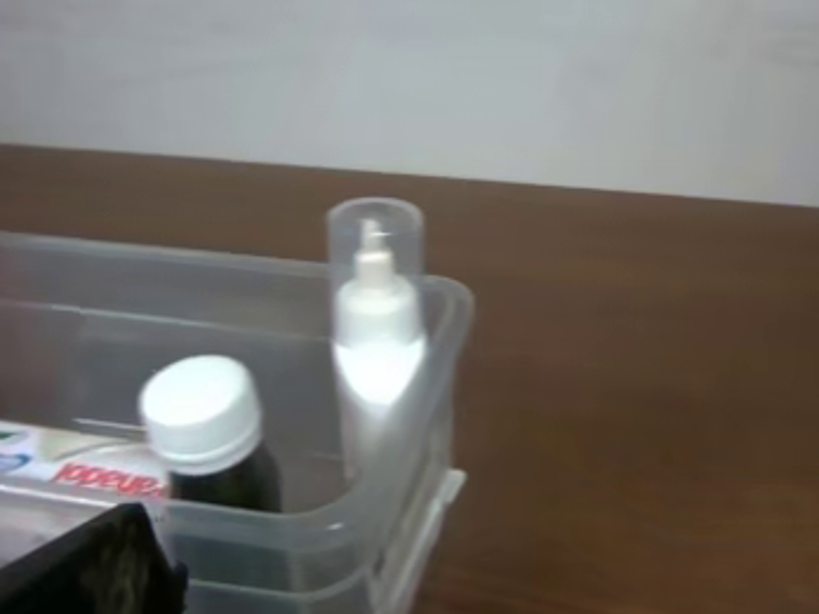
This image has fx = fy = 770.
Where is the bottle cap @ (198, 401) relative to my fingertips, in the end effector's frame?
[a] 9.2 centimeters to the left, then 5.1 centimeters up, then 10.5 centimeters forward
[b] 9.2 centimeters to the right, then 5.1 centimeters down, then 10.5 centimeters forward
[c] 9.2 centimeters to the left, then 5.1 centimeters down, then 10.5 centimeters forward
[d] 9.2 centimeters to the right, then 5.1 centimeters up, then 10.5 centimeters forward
[c] 9.2 centimeters to the left, then 5.1 centimeters down, then 10.5 centimeters forward
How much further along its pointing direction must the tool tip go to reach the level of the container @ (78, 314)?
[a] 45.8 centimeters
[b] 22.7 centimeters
[b] 22.7 centimeters
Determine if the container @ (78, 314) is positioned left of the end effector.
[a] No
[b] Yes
[b] Yes
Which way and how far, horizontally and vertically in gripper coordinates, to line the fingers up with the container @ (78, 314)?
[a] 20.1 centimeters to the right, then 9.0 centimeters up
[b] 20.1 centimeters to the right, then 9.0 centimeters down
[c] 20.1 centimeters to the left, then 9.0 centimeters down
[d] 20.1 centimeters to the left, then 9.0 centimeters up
[c] 20.1 centimeters to the left, then 9.0 centimeters down
